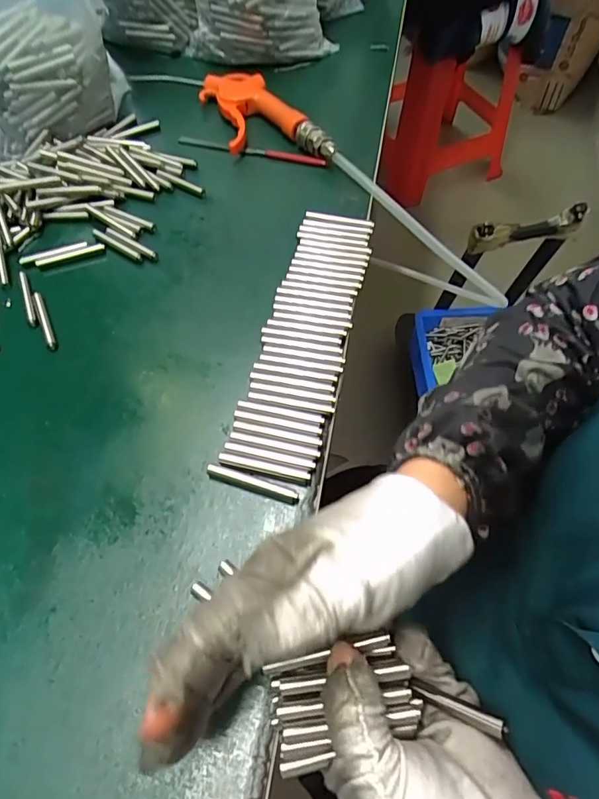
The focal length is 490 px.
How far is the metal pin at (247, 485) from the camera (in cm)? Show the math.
Opposite edges: (206, 467), (299, 500)
Actual size ≈ 6.0 cm
Size in pixels = √((299 − 206)² + (500 − 467)²) = 99 px
Depth = focal length × actual size ÷ size in pixels = 490 × 6.0 ÷ 99 = 29.7 cm
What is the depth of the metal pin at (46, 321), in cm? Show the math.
Opposite edges: (35, 291), (54, 351)
Actual size ≈ 4.8 cm
Size in pixels = √((54 − 35)² + (351 − 291)²) = 63 px
Depth = focal length × actual size ÷ size in pixels = 490 × 4.8 ÷ 63 = 37.3 cm
